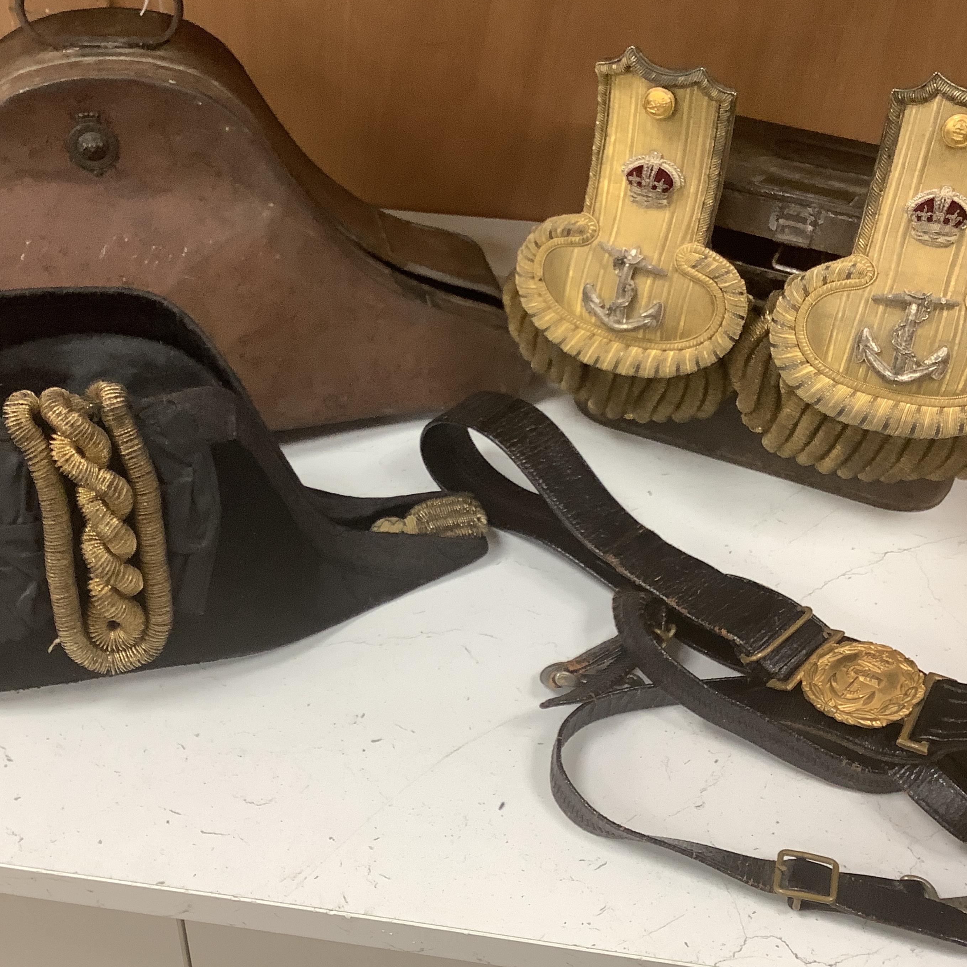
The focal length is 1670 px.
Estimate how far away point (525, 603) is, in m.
1.008
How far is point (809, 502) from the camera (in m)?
1.081
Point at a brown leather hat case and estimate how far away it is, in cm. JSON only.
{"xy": [140, 217], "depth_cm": 101.9}
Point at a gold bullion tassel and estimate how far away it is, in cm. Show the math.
Position in the image: (439, 518)
Endpoints: (371, 526), (486, 515)
Size in pixels = √((486 − 371)² + (526 − 515)²) = 116 px
Real size ≈ 7.1 cm
Depth = focal length × real size ÷ size in pixels = 1670 × 7.1 ÷ 116 = 102.2 cm
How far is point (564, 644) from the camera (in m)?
0.983
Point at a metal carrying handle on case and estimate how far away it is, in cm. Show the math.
Position in the image: (100, 40)
Endpoints: (12, 2), (181, 9)
Size in pixels = √((181 − 12)² + (9 − 2)²) = 169 px
Real size ≈ 10.2 cm
Depth = focal length × real size ÷ size in pixels = 1670 × 10.2 ÷ 169 = 100.8 cm
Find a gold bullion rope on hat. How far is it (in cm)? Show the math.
Position in the image: (104, 529)
Endpoints: (63, 389), (130, 669)
Size in pixels = √((130 − 63)² + (669 − 389)²) = 288 px
Real size ≈ 14.9 cm
Depth = focal length × real size ÷ size in pixels = 1670 × 14.9 ÷ 288 = 86.4 cm
